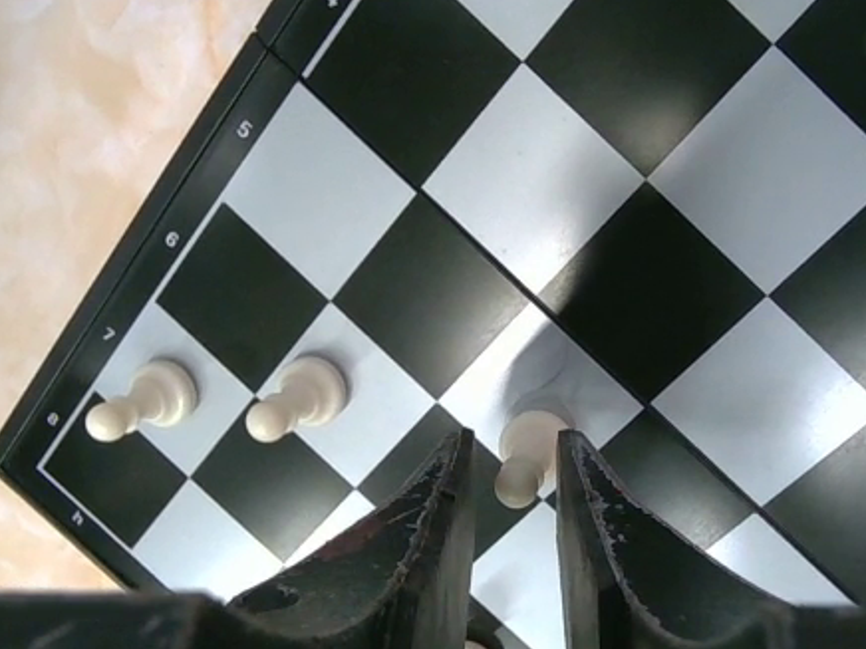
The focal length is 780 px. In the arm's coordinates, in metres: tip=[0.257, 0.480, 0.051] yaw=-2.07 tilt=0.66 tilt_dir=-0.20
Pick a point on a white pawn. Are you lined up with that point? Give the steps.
White pawn: at (159, 399)
Going straight down, the gripper lands at: (530, 426)
Gap right in the image ≈ -0.086 m
Gap up in the image ≈ -0.001 m
Image right, in the arm's axes = (cos(yaw), sin(yaw)) = (cos(-2.07), sin(-2.07)) = (-0.479, -0.878)
Image up, in the arm's axes = (-sin(yaw), cos(yaw)) = (0.878, -0.479)
Move = gap right × image right + gap up × image up = -0.086 × (-0.479, -0.878) + (-0.001) × (0.878, -0.479) = (0.040, 0.076) m
New position = tip + move = (0.257, 0.480) + (0.040, 0.076) = (0.297, 0.556) m
Length of the move = √(0.040² + 0.076²) = 0.086 m
Lined up (within 0.02 m)? 0.086 ≥ 0.02, so no
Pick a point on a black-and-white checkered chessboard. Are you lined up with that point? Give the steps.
Black-and-white checkered chessboard: at (551, 147)
Going straight down, the gripper lands at: (530, 426)
Gap right in the image ≈ 0.002 m
Gap up in the image ≈ 0.056 m
Image right, in the arm's axes = (cos(yaw), sin(yaw)) = (cos(-2.07), sin(-2.07)) = (-0.479, -0.878)
Image up, in the arm's axes = (-sin(yaw), cos(yaw)) = (0.878, -0.479)
Move = gap right × image right + gap up × image up = 0.002 × (-0.479, -0.878) + 0.056 × (0.878, -0.479) = (0.048, -0.029) m
New position = tip + move = (0.257, 0.480) + (0.048, -0.029) = (0.305, 0.451) m
Length of the move = √(0.048² + (-0.029)²) = 0.056 m
Lined up (within 0.02 m)? 0.056 ≥ 0.02, so no
